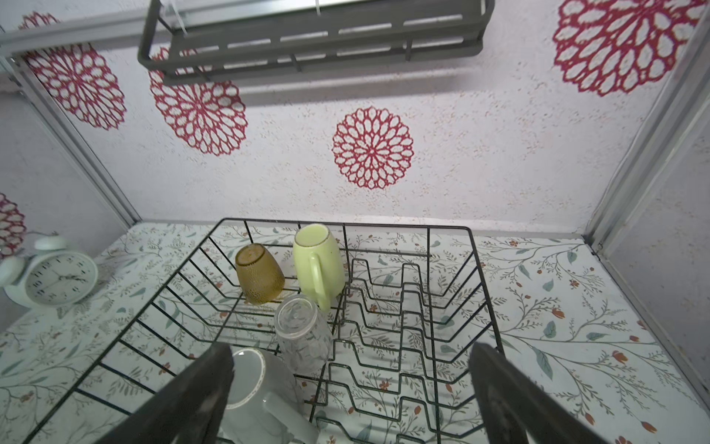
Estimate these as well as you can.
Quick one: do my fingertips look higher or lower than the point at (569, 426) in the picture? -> The fingertips are higher in the picture.
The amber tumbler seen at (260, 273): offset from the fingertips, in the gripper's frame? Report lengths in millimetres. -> The gripper should go 156 millimetres to the left, 175 millimetres down and 268 millimetres forward.
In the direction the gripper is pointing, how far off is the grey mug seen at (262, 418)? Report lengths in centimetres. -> Close to 7.1 centimetres.
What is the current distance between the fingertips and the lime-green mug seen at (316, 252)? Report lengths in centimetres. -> 28.5 centimetres away.
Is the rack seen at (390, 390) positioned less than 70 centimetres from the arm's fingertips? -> Yep
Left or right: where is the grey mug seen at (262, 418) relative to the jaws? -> Pretty sure it's left.
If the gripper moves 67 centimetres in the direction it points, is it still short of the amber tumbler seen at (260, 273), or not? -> Nope
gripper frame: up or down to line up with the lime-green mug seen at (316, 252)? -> The gripper should go down.
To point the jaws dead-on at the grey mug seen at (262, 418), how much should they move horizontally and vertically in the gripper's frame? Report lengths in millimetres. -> The in-plane displacement from the gripper axis to the grey mug seen at (262, 418) amounts to 88 millimetres to the left and 182 millimetres down.
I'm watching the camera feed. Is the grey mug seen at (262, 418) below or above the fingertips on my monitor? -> In the camera image, the grey mug seen at (262, 418) is below the fingertips.
